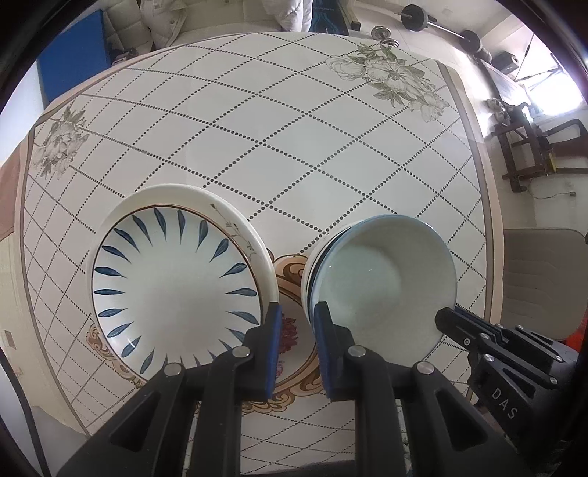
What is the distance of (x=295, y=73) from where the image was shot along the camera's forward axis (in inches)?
8.33

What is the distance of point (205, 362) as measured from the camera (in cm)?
18.7

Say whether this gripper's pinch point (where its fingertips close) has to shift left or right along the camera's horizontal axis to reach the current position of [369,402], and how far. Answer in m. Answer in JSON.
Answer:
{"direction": "right", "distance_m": 0.021}

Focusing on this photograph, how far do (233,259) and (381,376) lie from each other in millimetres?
146

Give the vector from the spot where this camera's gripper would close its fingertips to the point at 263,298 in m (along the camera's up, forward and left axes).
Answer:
(-0.004, 0.043, 0.025)

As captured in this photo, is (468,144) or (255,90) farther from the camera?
(468,144)

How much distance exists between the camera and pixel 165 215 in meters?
0.168

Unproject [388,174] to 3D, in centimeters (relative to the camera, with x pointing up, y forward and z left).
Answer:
(8.4, 22.8, -10.4)

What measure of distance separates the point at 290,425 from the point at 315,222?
256mm

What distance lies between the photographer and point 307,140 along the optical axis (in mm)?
217

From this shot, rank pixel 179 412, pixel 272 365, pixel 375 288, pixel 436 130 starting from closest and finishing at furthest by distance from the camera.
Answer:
pixel 179 412 < pixel 272 365 < pixel 375 288 < pixel 436 130

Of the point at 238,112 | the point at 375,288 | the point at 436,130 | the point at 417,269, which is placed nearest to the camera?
the point at 417,269

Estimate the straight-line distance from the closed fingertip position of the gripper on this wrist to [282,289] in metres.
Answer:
0.090

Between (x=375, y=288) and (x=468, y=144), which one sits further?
(x=468, y=144)

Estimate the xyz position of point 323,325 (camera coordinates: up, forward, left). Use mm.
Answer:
(-35, 99, -13)

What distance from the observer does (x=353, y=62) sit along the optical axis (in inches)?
8.61

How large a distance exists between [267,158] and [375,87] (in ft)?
0.579

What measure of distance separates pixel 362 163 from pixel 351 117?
6.0cm

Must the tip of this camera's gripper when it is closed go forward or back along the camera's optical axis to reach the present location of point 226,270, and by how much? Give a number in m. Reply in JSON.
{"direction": "forward", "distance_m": 0.057}

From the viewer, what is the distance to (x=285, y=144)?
214 millimetres

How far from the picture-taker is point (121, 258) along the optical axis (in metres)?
0.172

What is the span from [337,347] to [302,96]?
0.824ft

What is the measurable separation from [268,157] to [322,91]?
0.362 feet

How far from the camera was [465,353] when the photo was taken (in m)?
0.256

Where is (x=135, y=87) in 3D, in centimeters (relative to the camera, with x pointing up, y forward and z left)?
(22.3, 18.7, 21.9)

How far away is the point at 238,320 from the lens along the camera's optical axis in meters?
0.189

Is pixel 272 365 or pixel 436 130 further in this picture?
pixel 436 130
